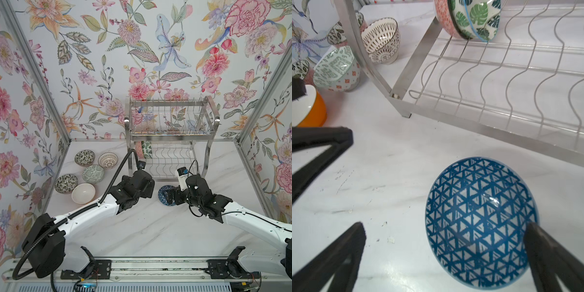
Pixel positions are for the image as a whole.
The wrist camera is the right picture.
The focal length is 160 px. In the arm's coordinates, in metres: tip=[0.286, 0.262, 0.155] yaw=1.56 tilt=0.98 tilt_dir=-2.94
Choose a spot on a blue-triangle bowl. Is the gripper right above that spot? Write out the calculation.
Blue-triangle bowl: at (478, 222)
Where the gripper would land: (472, 229)
Error right in the image ≈ 0.009 m
Error up in the image ≈ 0.007 m
Image right, in the arm's axes = (cos(yaw), sin(yaw)) = (cos(1.56), sin(1.56)) = (0.011, 1.000)
Image up, in the arm's axes = (-sin(yaw), cos(yaw)) = (-1.000, 0.011)
Move = error right * image right + error up * image up = 0.009 * (0.011, 1.000) + 0.007 * (-1.000, 0.011) = (-0.007, 0.009) m
Target = tip + move = (0.286, 0.262) + (-0.007, 0.009) = (0.279, 0.271) m
Length of the move = sqrt((-0.007)^2 + 0.009^2) = 0.011 m
Lined up (within 0.02 m)? 0.011 < 0.02, so yes
